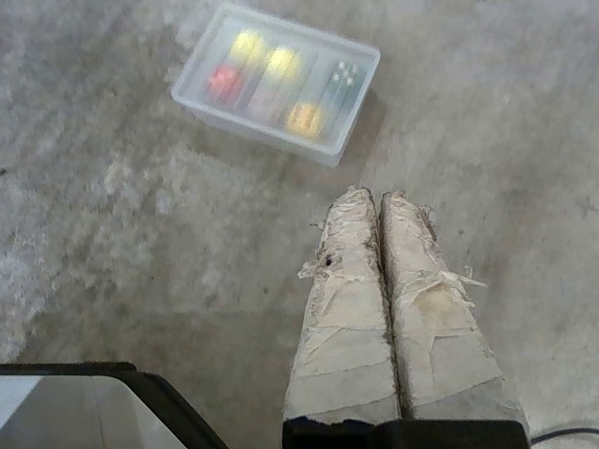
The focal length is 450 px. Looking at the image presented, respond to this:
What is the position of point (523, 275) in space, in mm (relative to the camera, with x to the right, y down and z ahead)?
(319, 72, 612)

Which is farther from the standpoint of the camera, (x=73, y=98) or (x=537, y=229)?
(x=73, y=98)

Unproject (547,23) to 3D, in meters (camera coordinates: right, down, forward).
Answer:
(0.416, -0.337, 0.720)

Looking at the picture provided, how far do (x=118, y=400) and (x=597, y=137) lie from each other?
72.5cm

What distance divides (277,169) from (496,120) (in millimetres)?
352

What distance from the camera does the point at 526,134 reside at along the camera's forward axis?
26.40 inches

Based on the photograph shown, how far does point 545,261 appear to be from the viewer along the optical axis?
0.613 m

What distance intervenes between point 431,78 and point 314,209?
289mm

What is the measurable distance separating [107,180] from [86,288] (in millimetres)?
171

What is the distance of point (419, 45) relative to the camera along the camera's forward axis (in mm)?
736

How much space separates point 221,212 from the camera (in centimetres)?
69.8

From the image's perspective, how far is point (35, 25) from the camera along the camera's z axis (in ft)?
2.773

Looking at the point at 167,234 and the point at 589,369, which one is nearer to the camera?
the point at 589,369

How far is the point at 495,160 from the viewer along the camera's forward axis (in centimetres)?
66.4

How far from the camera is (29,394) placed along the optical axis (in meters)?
0.403

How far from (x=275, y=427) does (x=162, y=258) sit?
295 millimetres

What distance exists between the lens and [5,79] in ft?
2.687

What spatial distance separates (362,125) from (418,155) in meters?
0.100

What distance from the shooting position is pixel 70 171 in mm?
751

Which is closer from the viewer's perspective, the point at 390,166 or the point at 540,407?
the point at 540,407

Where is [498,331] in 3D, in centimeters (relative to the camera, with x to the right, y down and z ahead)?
(27.6, 14.8, 59.6)
